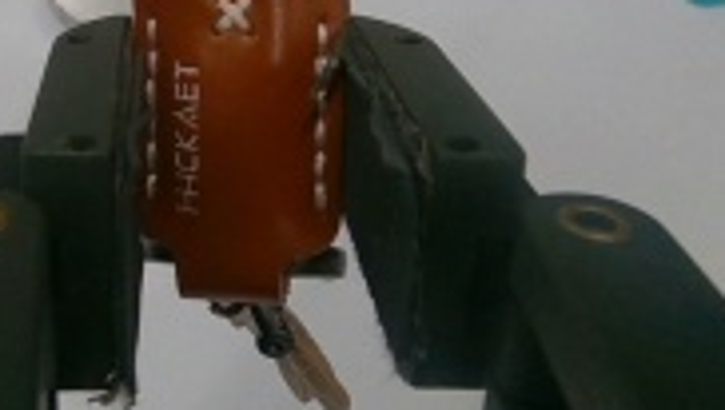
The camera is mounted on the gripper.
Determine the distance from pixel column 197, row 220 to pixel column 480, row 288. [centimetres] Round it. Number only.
3
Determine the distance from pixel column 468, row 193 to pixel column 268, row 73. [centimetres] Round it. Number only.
3
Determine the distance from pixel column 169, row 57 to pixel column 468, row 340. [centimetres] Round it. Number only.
4
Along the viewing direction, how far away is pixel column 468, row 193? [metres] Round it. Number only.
0.08
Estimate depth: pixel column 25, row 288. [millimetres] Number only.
65
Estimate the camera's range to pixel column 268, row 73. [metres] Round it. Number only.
0.10
